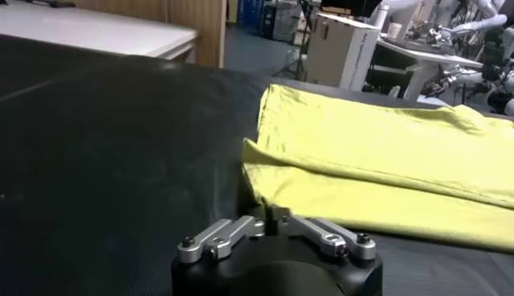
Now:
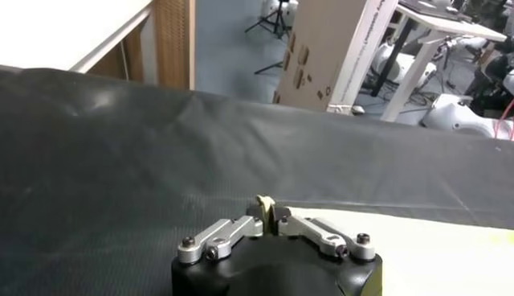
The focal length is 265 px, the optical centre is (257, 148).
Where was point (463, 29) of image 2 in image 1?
[442, 58]
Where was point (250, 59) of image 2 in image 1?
hidden
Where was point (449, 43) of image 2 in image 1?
[449, 78]
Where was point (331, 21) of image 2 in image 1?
[331, 55]
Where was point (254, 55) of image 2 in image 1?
hidden
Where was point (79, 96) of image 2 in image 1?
[157, 65]
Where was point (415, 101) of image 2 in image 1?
hidden
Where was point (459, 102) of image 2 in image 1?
hidden
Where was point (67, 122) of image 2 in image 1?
[152, 71]
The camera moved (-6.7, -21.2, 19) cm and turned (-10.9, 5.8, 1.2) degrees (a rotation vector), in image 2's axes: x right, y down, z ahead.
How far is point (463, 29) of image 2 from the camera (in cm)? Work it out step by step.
Same point in image 1: (442, 58)
Lens distortion: small
Without the rotation = (442, 58) rotated by (10.9, -5.8, -1.2) degrees = (416, 2)
Parallax in x = 416 − 463 = -47 px
Pixels from centre = 416 − 257 = 159 px
Depth = (focal length × move right − pixels from centre × move ahead) / parallax = (265 × (-6.7) − 159 × 19) / (-47) = (-1775.5 − 3021) / (-47) = -4796.5 / (-47) = 102.1 cm
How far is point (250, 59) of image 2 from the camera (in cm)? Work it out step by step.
Same point in image 1: hidden, so can't triangulate
Estimated depth ≈ 239.8 cm
